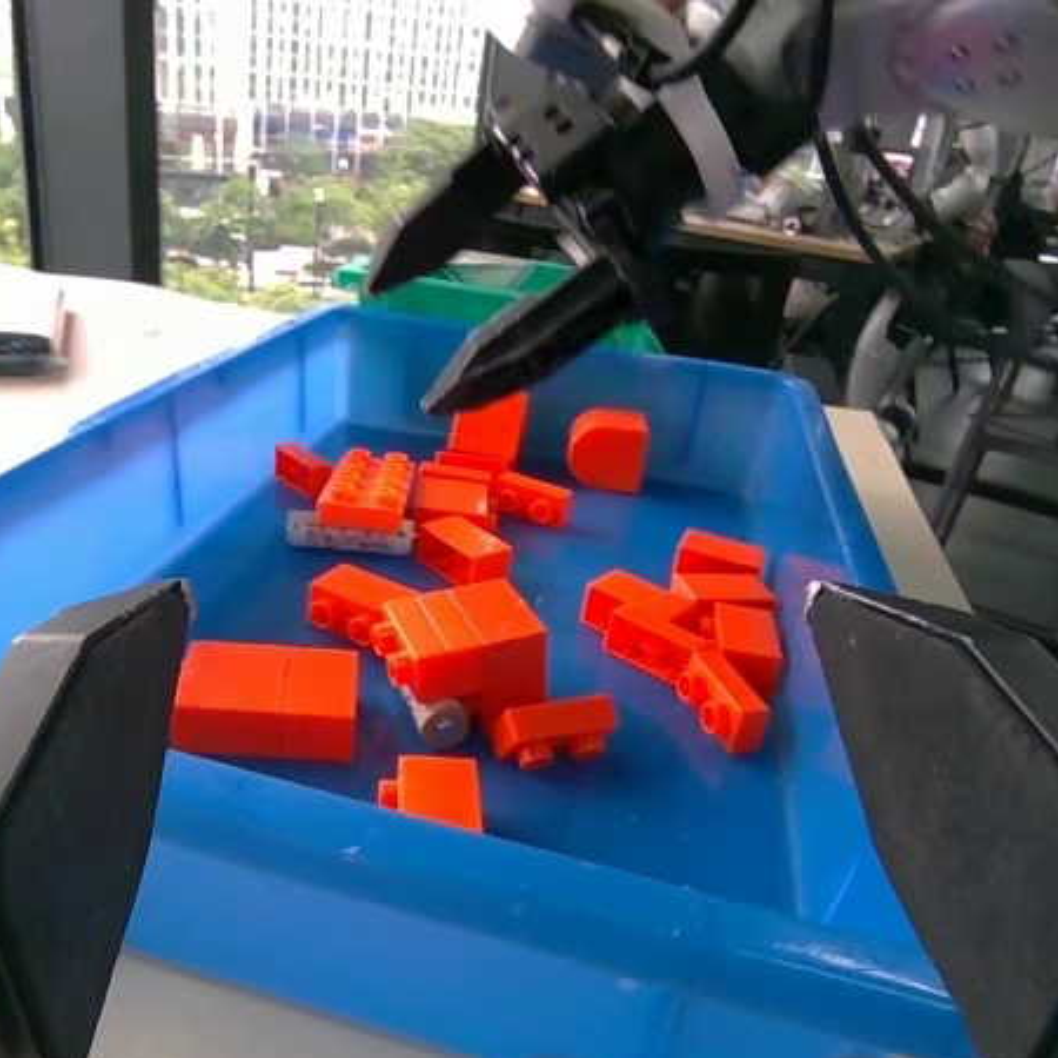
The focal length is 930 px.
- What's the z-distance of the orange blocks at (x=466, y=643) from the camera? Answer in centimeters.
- 24 cm
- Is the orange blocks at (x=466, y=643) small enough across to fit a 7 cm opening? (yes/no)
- yes
